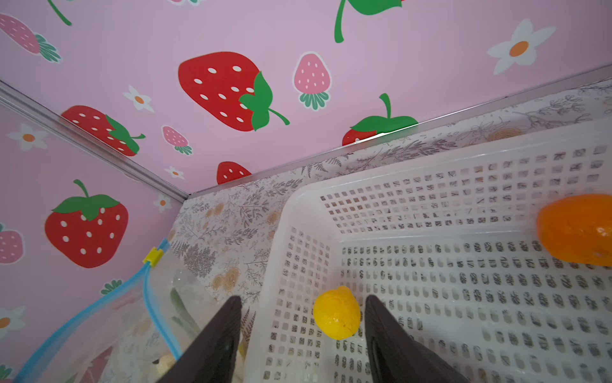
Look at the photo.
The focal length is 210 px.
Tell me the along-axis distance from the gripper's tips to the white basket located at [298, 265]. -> Estimated 5.8 in.
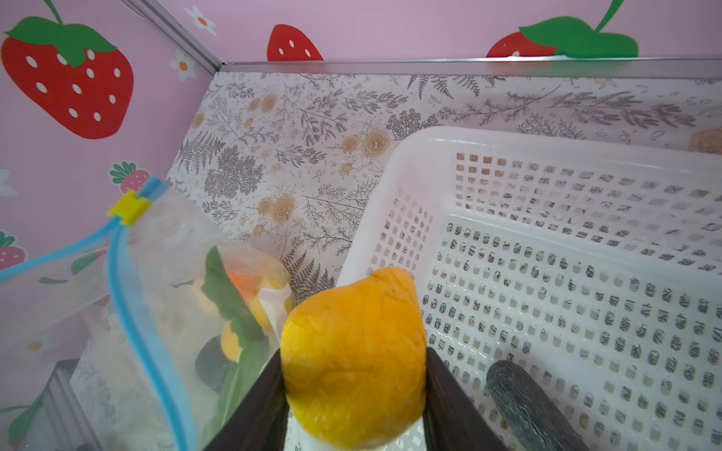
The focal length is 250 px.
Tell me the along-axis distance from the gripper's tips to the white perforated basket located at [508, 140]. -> Estimated 5.2 in.
